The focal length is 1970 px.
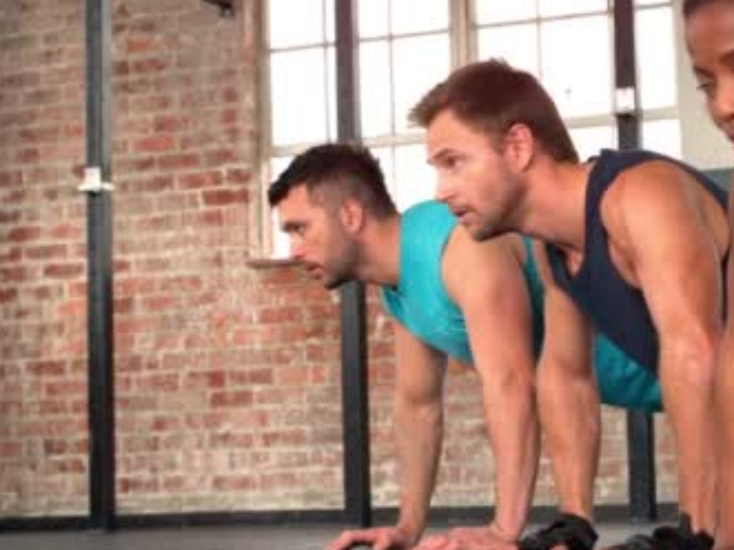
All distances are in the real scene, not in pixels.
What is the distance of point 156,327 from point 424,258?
15.9 ft

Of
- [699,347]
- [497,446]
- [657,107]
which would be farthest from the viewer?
[657,107]

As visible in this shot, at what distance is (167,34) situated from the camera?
827cm

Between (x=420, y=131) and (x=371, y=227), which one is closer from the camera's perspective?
(x=371, y=227)

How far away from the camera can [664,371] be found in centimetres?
271

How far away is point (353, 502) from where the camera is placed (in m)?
6.01

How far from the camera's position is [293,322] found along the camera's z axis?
798 centimetres

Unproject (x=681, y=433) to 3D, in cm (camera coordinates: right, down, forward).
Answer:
(44, 22, 273)

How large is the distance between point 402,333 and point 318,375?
418 cm

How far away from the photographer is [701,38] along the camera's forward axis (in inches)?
78.5

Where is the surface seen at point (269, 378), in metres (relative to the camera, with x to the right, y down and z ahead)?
(-0.40, 0.42, 8.02)

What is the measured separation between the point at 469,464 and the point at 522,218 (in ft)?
15.7

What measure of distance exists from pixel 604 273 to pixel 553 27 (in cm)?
505

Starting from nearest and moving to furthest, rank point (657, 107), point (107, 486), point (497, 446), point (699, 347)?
point (699, 347) < point (497, 446) < point (107, 486) < point (657, 107)

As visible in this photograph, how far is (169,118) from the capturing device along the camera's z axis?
8.26 m

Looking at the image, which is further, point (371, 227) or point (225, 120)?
point (225, 120)

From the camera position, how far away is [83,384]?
835 centimetres

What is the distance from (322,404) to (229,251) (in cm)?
76

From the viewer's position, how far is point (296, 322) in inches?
314

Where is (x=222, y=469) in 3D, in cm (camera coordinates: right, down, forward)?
(-59, 80, 810)

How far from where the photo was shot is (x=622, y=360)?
3465 millimetres

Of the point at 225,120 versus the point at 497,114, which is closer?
the point at 497,114

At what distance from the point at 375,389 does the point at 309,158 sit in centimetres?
415
